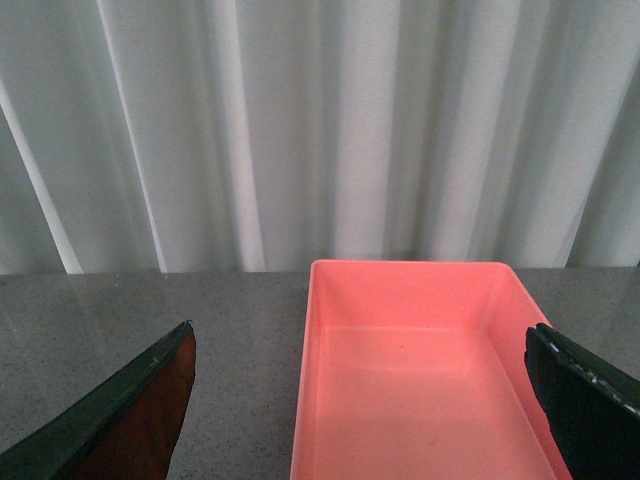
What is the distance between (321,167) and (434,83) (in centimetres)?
19.5

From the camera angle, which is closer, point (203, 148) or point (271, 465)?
point (271, 465)

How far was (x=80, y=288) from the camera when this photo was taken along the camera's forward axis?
2.050 ft

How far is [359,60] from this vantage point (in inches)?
19.87

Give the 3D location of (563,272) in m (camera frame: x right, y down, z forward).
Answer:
(0.407, 0.046, 0.661)

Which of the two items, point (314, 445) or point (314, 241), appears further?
point (314, 241)

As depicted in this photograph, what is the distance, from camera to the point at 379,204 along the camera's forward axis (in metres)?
0.610

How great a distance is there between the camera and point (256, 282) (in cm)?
64.3

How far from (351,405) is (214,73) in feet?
1.487

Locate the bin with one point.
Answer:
[410,268]

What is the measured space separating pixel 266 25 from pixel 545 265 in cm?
56.8

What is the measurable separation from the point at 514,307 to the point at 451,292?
7.8 cm

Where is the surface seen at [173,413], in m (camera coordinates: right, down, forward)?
(-0.032, 0.037, 0.088)

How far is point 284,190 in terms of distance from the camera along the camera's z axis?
1.988 ft

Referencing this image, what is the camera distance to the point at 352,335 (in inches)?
20.83

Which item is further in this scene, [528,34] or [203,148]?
[203,148]

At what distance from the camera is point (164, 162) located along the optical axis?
57.7 centimetres

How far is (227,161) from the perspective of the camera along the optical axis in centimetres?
58.7
